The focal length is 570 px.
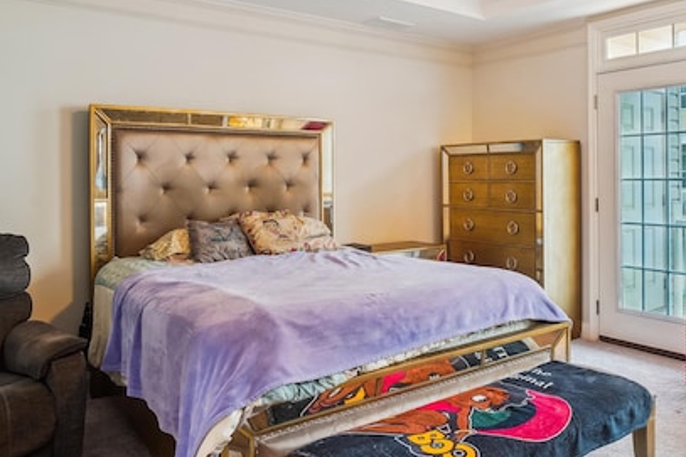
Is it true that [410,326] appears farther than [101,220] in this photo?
No

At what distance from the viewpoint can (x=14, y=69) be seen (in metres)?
3.41

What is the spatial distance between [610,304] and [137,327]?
133 inches

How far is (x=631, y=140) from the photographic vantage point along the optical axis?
401 cm

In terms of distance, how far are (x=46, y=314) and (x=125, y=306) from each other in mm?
1097

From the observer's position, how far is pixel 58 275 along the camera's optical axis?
361cm

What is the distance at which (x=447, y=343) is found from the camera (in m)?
2.43

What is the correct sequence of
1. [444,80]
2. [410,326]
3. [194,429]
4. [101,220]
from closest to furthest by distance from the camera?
1. [194,429]
2. [410,326]
3. [101,220]
4. [444,80]

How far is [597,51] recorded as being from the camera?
4158mm

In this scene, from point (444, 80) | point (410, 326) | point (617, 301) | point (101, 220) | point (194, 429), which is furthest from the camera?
point (444, 80)

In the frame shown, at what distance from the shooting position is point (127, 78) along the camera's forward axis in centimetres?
374

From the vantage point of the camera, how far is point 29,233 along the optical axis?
11.5 ft

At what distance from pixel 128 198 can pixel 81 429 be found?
151 cm

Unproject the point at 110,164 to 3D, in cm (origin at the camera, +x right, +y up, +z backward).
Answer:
(-136, 39, -356)

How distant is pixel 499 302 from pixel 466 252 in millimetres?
2204

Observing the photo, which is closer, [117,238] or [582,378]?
[582,378]

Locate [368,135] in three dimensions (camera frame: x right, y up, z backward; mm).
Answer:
(223, 783, -4734)

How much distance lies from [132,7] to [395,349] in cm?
284

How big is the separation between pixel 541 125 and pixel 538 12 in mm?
1014

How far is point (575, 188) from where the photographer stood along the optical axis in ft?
14.3

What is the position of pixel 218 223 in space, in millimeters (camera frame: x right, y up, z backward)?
(-766, 43, -3724)

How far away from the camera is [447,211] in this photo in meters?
4.99

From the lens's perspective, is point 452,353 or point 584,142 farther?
point 584,142
